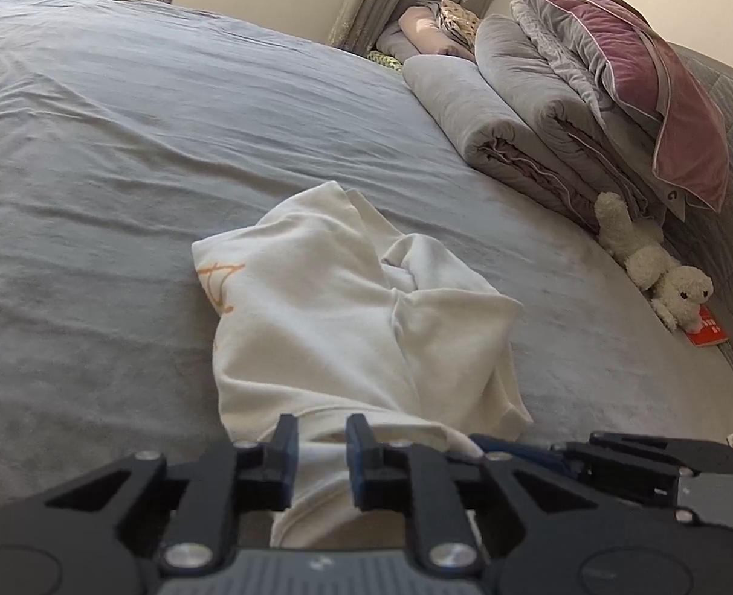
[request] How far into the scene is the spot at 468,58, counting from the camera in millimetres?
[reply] 1673
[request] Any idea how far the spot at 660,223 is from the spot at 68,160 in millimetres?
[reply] 1205
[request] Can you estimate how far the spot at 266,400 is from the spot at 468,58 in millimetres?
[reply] 1880
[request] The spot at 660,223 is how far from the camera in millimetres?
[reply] 967
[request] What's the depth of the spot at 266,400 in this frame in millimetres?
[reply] 186
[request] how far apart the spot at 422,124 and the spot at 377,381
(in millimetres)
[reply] 841
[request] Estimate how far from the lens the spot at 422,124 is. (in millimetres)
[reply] 935
